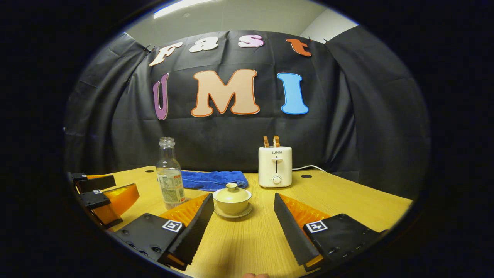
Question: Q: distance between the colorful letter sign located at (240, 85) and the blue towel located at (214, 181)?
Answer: 58 cm

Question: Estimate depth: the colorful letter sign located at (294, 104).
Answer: 65 cm

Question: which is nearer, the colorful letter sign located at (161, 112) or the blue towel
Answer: The blue towel

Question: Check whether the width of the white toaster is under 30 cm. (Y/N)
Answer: Y

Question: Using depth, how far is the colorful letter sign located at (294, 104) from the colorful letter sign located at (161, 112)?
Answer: 82 cm

